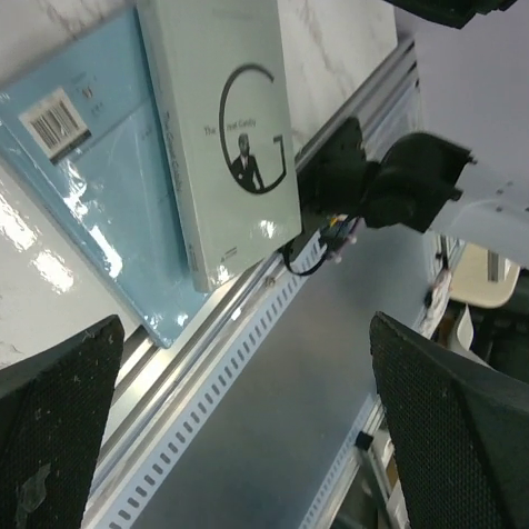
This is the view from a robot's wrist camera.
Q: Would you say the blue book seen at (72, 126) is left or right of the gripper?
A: Left
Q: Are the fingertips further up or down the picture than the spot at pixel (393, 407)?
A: Up
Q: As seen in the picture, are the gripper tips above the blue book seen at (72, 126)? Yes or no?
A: No
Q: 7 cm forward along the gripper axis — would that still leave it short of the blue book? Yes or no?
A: Yes
